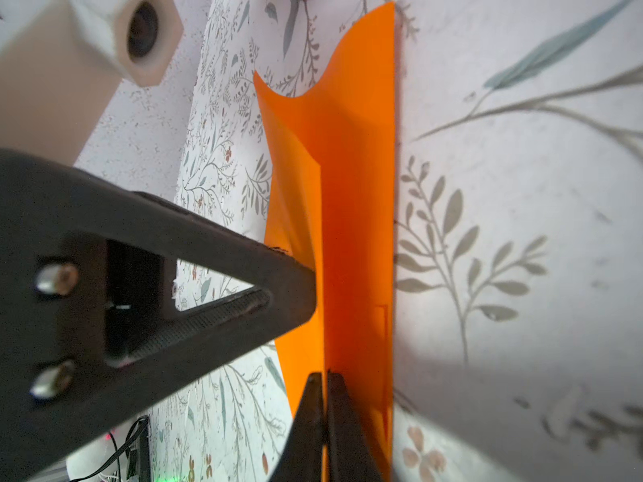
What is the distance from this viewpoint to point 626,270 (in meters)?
0.047

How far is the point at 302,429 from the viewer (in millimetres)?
68

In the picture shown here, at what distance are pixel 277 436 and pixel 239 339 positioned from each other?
80mm

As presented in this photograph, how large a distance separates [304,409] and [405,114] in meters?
0.091

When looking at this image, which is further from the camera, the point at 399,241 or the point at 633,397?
the point at 399,241

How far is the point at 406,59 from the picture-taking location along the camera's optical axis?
9.3 centimetres

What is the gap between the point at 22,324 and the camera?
0.186ft

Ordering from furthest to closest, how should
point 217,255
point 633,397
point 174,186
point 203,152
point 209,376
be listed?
point 174,186, point 203,152, point 209,376, point 217,255, point 633,397

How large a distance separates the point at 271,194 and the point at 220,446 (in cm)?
16.1

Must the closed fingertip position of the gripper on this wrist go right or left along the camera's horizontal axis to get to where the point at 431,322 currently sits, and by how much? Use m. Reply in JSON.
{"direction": "right", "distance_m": 0.030}

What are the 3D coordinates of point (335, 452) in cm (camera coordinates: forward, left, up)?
(6.3, -0.3, -4.5)

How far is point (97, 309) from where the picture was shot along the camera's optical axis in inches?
2.74

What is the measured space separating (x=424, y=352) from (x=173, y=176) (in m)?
0.562

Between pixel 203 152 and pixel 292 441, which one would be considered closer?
pixel 292 441

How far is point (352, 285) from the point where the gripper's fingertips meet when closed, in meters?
0.035

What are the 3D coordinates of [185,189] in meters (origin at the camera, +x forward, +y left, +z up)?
(0.392, 0.195, 0.071)

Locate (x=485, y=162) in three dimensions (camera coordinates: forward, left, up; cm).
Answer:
(6.8, -4.2, 1.9)

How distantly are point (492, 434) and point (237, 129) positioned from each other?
24.6 centimetres

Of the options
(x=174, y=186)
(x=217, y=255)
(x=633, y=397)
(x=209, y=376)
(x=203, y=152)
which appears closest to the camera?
(x=633, y=397)

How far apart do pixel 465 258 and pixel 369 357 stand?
4.3 centimetres

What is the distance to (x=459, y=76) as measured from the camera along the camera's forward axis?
7.6 centimetres

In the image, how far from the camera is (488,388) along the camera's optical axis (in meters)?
0.063

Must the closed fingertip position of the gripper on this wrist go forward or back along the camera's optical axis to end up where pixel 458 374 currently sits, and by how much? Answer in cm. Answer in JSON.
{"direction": "back", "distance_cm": 2.7}

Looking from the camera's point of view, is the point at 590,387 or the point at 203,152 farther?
the point at 203,152

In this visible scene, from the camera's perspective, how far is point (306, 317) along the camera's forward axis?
88mm

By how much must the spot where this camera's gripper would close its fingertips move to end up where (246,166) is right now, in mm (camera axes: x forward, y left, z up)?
(113, 59, 102)

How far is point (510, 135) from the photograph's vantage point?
0.211ft
